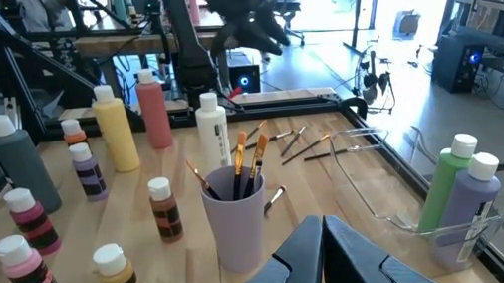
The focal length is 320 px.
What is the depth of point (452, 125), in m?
2.724
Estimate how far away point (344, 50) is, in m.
4.468
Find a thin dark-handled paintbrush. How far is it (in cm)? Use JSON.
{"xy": [209, 187], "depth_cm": 38.8}
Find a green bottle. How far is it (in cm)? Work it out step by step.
Pixel: (454, 158)
Edge pixels: (428, 230), (463, 134)
Span in the image = sqrt((463 - 428)^2 + (230 - 134)^2) = 102 px
True span: about 14.1 cm
Depth = focal length * true span / span in the image = 320 * 14.1 / 102 = 44.2 cm
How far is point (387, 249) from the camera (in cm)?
47.4
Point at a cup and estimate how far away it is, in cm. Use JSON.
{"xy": [235, 215], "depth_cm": 36.9}
